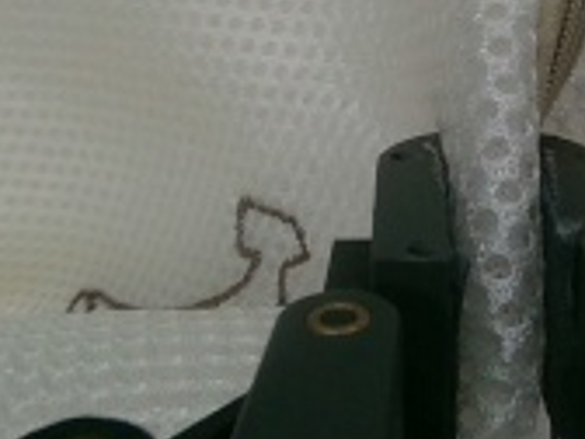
The distance from the camera to the surface at (492, 120) is 0.090 m.
Along the camera's viewing axis, the surface at (503, 311) is 0.086 m out.
From the camera's viewpoint, the farther of the surface at (318, 325) and the surface at (269, 1) is the surface at (269, 1).
Straight-line distance, the surface at (269, 1) to the surface at (471, 378): 0.089 m.
Relative to the camera, the surface at (297, 36) sits at a depth of 0.144 m.
Measured from the camera, the surface at (471, 378) is 0.088 m away.
